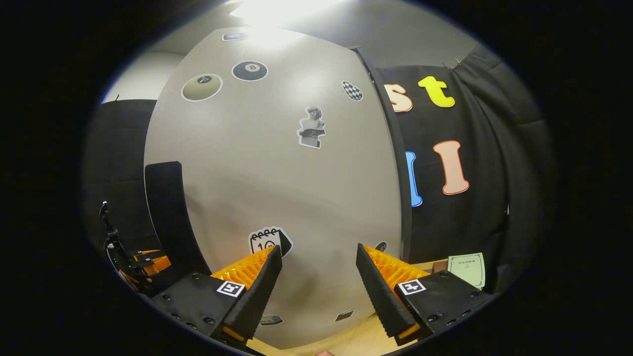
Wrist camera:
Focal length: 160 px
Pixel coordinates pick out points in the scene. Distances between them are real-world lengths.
- So how far is the point at (x=287, y=228) from the point at (x=325, y=184)?
- 8.2 centimeters
- How far back from the lens is the point at (x=326, y=247)?
- 19.8 centimeters
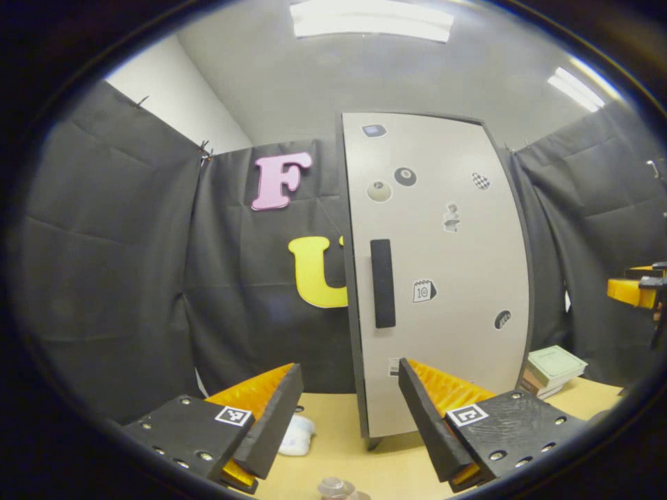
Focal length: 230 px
- So how far is the point at (x=506, y=287) from the point at (x=246, y=231)?
- 95.8 centimeters
- How far back from the lens is the point at (x=300, y=248)?
- 88.8 centimeters
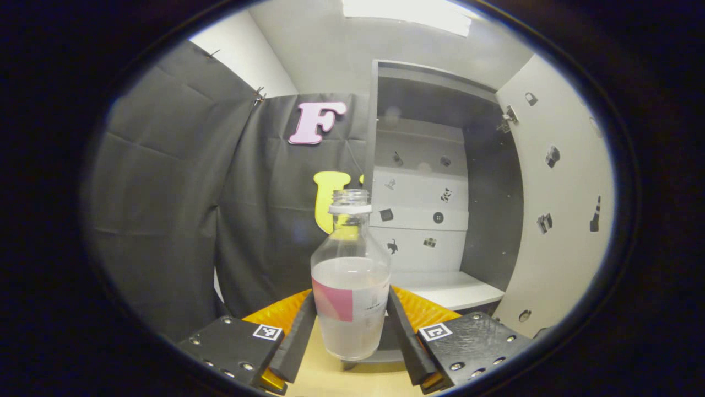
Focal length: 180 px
- So how far is the point at (x=265, y=110) from the point at (x=358, y=84)?
- 167.6 centimeters
- How far back from the lens is the point at (x=356, y=235)?
- 11.6 centimeters
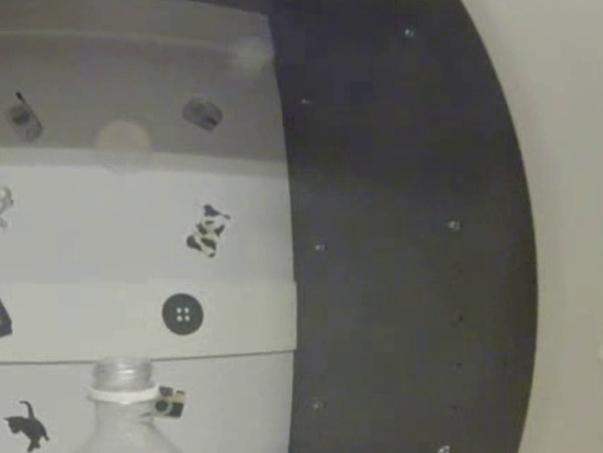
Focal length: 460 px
- So how far is the point at (x=203, y=79) from the point at (x=210, y=28)?
- 9.1 centimeters
- How far back from the lens is the point at (x=203, y=79)?
- 47.5 centimeters
